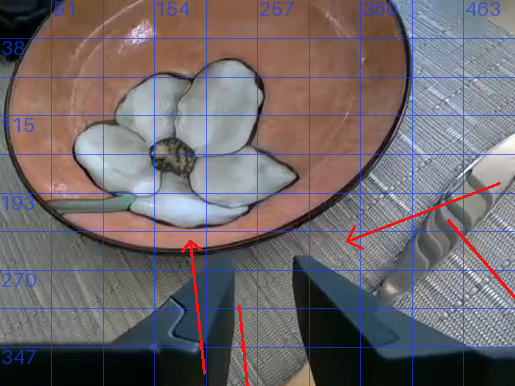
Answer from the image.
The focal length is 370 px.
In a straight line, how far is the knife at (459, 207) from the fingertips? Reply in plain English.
From the end effector fingertips to the knife at (459, 207) it is 0.115m.
